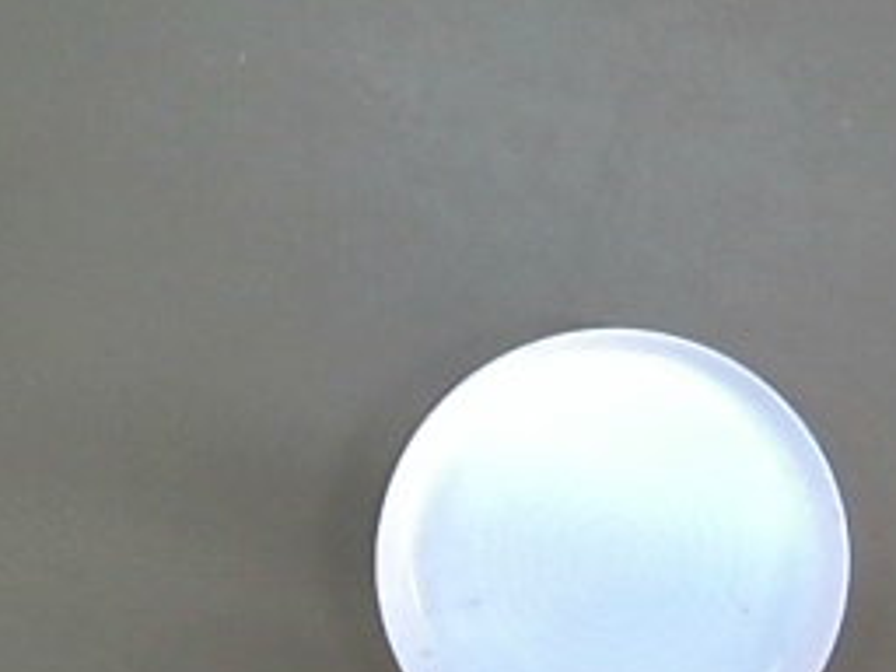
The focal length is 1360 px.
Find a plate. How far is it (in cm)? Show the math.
Position in the image: (610, 547)
Endpoints: (378, 539), (845, 586)
Span in the image = sqrt((845 - 378)**2 + (586 - 539)**2) = 469 px
Actual span ~ 18.5 cm
Distance = focal length * actual span / span in the image = 1360 * 18.5 / 469 = 53.6 cm
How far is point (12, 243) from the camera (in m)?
0.543
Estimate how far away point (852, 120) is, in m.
0.539
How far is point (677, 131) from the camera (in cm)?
54.0
